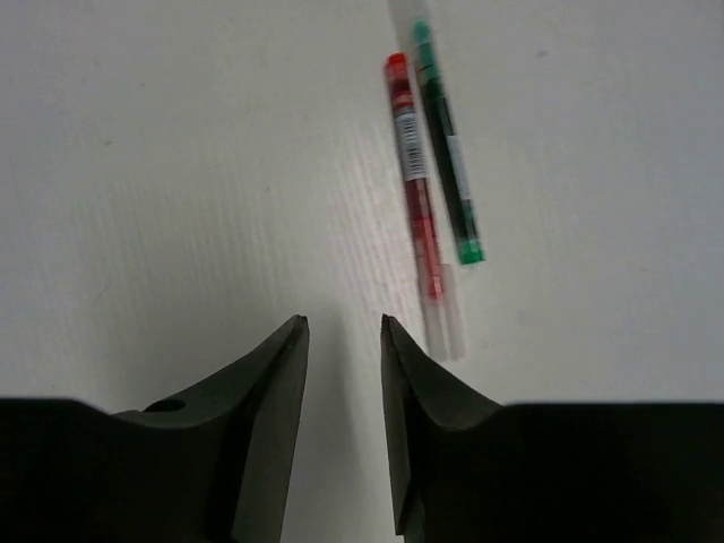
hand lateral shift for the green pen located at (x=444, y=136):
0.043 m right.
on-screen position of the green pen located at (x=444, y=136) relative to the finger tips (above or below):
Above.
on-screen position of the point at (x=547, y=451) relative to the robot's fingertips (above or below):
Below.
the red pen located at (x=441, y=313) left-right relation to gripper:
Right.
